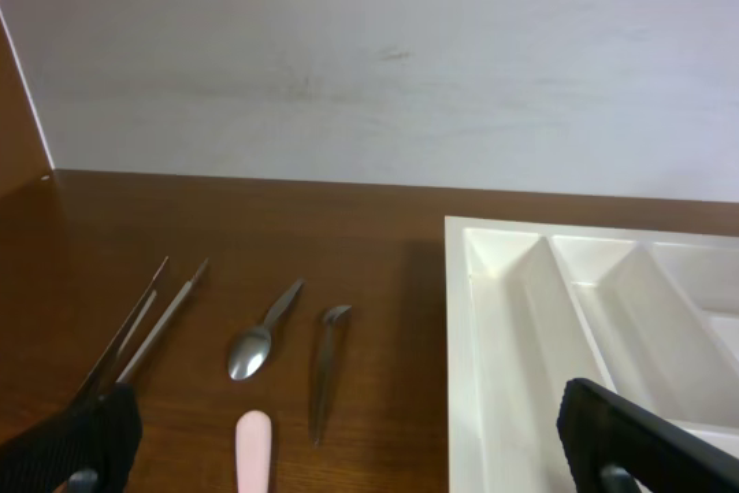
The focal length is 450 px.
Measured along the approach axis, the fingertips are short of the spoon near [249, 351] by 20 cm.
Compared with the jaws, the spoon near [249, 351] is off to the left.
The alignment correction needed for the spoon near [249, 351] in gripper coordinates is 8 cm to the left and 15 cm down.
